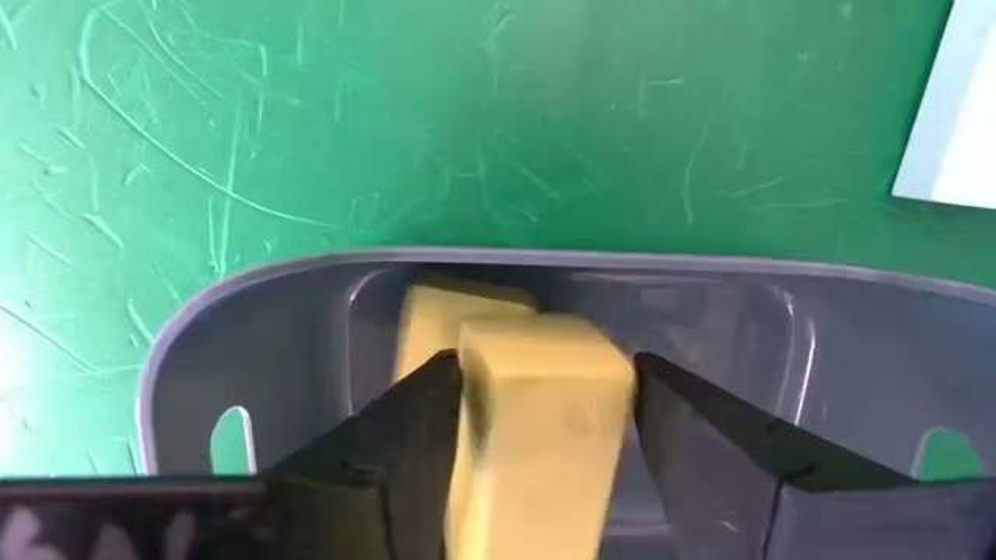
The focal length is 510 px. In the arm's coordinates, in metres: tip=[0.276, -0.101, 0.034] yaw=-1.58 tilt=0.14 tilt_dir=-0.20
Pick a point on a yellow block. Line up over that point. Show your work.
Yellow block: pixel (551, 380)
Where the gripper would land: (549, 372)
Gap right in the picture: about -0.002 m
Gap up in the picture: about 0.005 m
Picture right, in the arm's axes = (cos(yaw), sin(yaw)) = (cos(-1.58), sin(-1.58)) = (-0.009, -1.000)
Picture up, in the arm's axes = (-sin(yaw), cos(yaw)) = (1.000, -0.009)
Move = gap right * picture right + gap up * picture up = -0.002 * (-0.009, -1.000) + 0.005 * (1.000, -0.009) = (0.005, 0.002) m
New position = tip + move = (0.276, -0.101) + (0.005, 0.002) = (0.281, -0.099) m
Distance to move = sqrt(0.005^2 + 0.002^2) = 0.005 m
Lined up to begin with (within 0.02 m)? 0.005 < 0.02, so yes
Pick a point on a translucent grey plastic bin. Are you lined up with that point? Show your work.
Translucent grey plastic bin: pixel (852, 347)
Where the gripper would land: (549, 372)
Gap right in the picture: about 0.089 m
Gap up in the picture: about -0.005 m (measured parallel to the ground, though from here the point appears above the landing spot)
Picture right, in the arm's axes = (cos(yaw), sin(yaw)) = (cos(-1.58), sin(-1.58)) = (-0.009, -1.000)
Picture up, in the arm's axes = (-sin(yaw), cos(yaw)) = (1.000, -0.009)
Move = gap right * picture right + gap up * picture up = 0.089 * (-0.009, -1.000) + (-0.005) * (1.000, -0.009) = (-0.006, -0.089) m
New position = tip + move = (0.276, -0.101) + (-0.006, -0.089) = (0.270, -0.190) m
Distance to move = sqrt((-0.006)^2 + (-0.089)^2) = 0.089 m
Lined up (within 0.02 m)? 0.089 >= 0.02, so no
